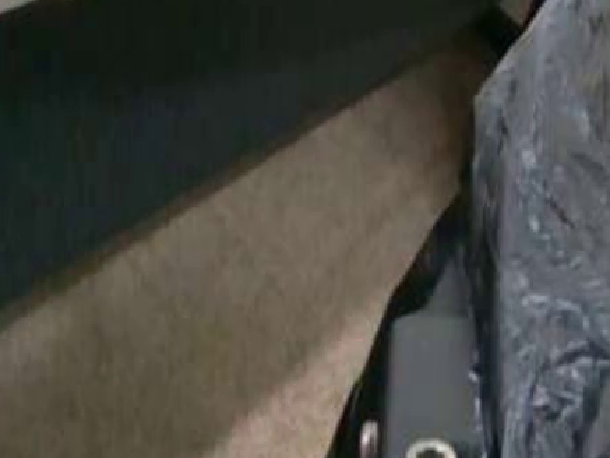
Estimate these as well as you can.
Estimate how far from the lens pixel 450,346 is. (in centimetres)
It's roughly 10.7 cm from the lens.
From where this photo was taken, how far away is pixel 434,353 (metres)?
Roughly 0.106 m.
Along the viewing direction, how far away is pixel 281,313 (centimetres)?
Close to 63.5 cm.
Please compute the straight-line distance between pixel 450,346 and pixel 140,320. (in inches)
20.1 in or so.
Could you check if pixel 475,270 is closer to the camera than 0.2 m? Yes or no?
yes
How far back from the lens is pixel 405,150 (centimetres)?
Looks like 83.4 cm.
